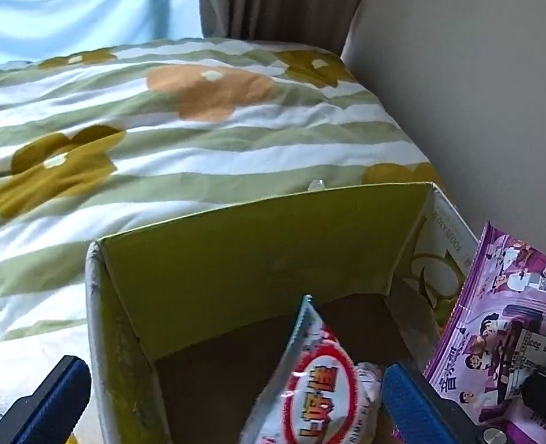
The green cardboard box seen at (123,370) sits 17.2 centimetres from the camera.
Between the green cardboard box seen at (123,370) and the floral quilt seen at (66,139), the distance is 63.9 centimetres.
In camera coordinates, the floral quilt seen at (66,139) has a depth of 64.2 centimetres.
